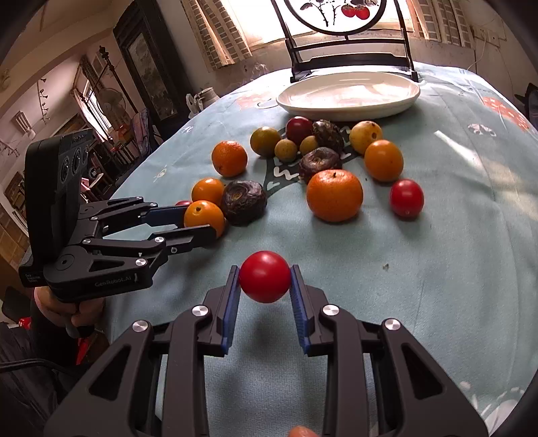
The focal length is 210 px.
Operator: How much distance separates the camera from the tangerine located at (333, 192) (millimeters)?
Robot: 140
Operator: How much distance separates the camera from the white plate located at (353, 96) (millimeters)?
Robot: 304
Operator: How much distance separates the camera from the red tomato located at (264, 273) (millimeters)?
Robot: 104
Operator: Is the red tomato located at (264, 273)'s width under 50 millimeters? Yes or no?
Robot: Yes
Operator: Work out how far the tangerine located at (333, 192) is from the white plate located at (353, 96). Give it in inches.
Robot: 11.2
